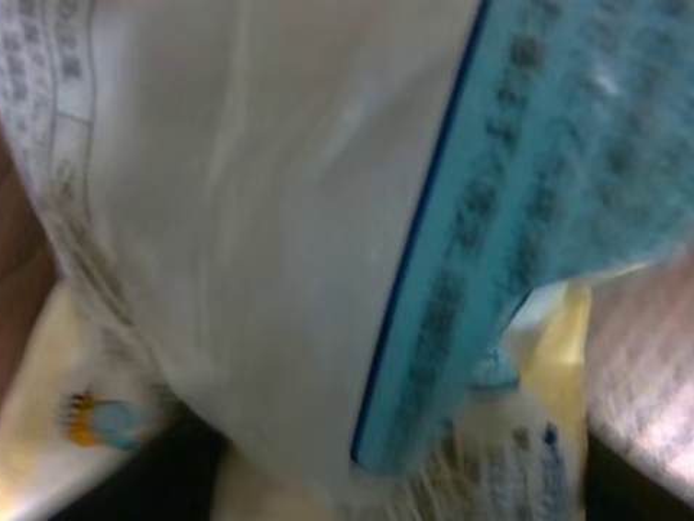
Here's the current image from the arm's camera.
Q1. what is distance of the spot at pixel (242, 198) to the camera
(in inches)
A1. 3.9 in.

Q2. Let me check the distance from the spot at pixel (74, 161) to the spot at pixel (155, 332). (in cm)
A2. 4.3 cm.

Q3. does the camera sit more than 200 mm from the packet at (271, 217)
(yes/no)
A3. No.

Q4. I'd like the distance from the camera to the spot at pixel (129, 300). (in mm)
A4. 100 mm.

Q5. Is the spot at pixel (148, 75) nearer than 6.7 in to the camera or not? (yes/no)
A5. Yes.

